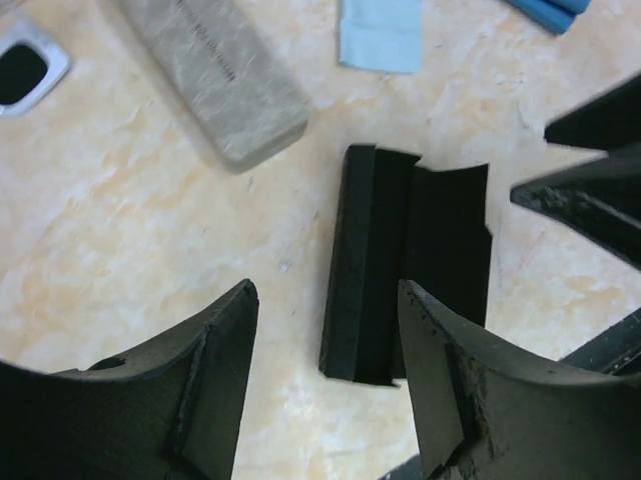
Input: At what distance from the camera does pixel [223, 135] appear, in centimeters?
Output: 25.3 centimeters
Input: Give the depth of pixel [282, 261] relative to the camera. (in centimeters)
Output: 28.2 centimeters
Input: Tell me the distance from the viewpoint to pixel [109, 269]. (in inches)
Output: 10.4 inches
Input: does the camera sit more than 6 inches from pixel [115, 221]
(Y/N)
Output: Y
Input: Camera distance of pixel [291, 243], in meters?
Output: 0.285 meters
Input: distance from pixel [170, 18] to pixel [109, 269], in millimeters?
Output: 173 millimeters
